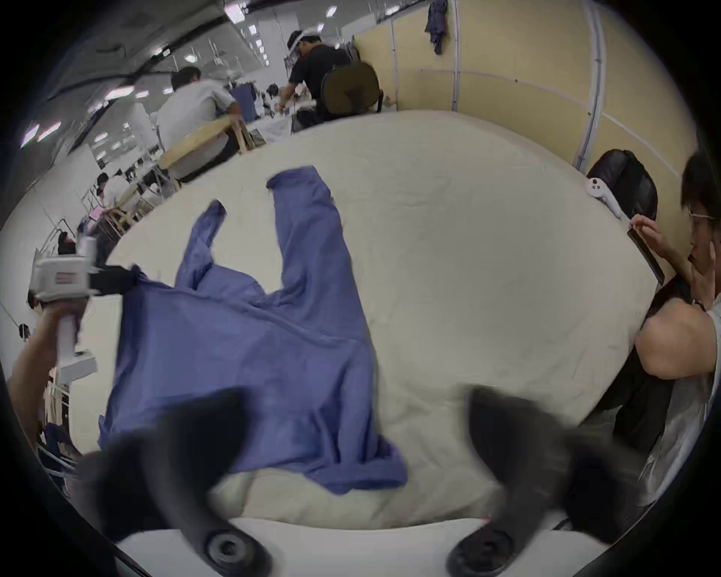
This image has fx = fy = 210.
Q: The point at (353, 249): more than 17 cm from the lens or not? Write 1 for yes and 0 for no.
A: 1
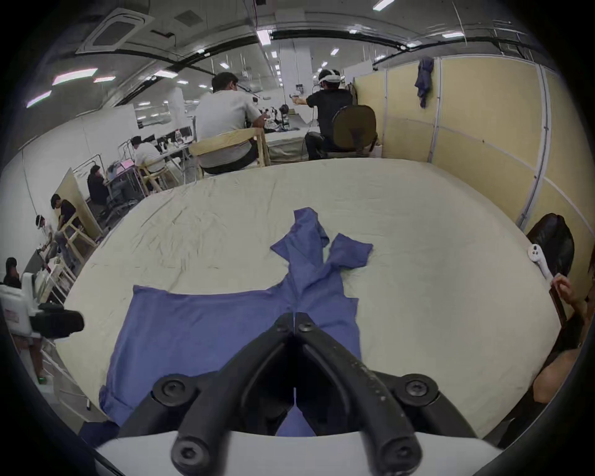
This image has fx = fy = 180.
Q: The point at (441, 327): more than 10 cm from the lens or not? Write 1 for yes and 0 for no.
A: 1
